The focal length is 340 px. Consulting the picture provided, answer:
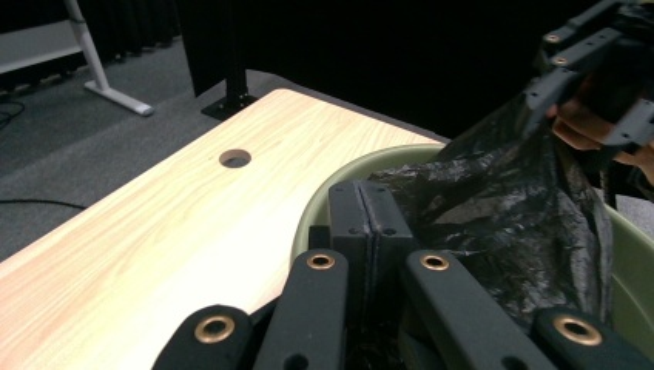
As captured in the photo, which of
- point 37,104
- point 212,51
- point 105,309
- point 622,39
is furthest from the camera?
point 37,104

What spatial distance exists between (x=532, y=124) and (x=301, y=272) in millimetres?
173

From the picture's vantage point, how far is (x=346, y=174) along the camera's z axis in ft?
0.72

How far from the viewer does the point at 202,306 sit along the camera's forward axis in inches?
13.62

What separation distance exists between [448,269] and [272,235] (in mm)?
368

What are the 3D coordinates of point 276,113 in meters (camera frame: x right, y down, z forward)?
(-0.093, -0.136, 0.640)

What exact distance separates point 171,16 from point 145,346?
2601 mm

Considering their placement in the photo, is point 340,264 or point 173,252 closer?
point 340,264

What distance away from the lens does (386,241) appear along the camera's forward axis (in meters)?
0.08

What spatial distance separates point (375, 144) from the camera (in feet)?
1.94

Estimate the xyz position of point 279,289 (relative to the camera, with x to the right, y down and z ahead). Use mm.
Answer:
(-50, 116, 368)

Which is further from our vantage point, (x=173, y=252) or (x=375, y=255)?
(x=173, y=252)

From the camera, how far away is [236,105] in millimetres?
1780

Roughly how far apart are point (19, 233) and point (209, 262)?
119.5 centimetres

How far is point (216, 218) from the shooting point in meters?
0.43

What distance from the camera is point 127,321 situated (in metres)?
0.33

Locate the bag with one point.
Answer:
[509, 208]

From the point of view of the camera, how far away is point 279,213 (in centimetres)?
45.1
